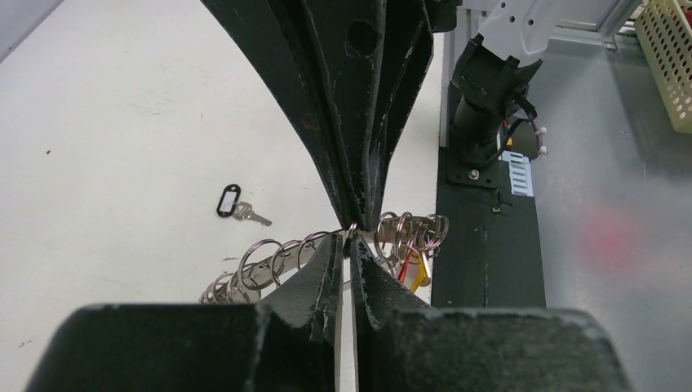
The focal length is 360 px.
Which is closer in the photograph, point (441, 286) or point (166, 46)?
point (441, 286)

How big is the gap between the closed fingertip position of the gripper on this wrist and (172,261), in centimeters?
31.7

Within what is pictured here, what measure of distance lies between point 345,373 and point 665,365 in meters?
0.321

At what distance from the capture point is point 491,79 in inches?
15.31

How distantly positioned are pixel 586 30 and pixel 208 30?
0.676m

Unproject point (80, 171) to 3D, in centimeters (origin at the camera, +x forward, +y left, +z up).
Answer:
(45.4, 35.0, 3.7)

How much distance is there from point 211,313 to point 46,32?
0.813m

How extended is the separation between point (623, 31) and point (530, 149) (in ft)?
1.173

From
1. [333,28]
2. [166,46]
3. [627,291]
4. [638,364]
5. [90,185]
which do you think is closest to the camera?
[333,28]

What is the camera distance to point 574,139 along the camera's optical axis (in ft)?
1.684

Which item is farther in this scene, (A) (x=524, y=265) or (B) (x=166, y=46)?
(B) (x=166, y=46)

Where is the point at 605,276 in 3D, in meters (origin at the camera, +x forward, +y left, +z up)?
(0.405, -0.296, -0.089)

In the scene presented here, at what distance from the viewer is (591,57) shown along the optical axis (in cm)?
60.5

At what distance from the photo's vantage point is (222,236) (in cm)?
41.0

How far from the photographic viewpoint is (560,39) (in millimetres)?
627

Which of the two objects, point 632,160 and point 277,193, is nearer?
point 277,193

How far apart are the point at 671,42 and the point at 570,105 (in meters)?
0.185

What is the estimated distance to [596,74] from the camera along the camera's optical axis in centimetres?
58.3

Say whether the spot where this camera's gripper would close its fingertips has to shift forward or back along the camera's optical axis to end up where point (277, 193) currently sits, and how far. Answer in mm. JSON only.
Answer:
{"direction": "forward", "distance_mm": 294}

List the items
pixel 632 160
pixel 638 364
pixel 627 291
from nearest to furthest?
pixel 638 364 < pixel 627 291 < pixel 632 160

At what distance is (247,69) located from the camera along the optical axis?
55.9 cm

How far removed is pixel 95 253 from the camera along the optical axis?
1.301 ft

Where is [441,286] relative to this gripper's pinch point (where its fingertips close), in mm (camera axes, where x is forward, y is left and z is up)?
(244, -103, -78)

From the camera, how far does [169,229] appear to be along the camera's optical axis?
16.30 inches

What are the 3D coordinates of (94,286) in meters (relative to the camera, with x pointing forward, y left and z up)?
(0.376, 0.275, -0.093)

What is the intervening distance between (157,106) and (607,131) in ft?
2.183

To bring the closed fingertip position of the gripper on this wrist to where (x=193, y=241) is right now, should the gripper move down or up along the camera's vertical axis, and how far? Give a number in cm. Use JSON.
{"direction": "down", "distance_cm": 3.0}
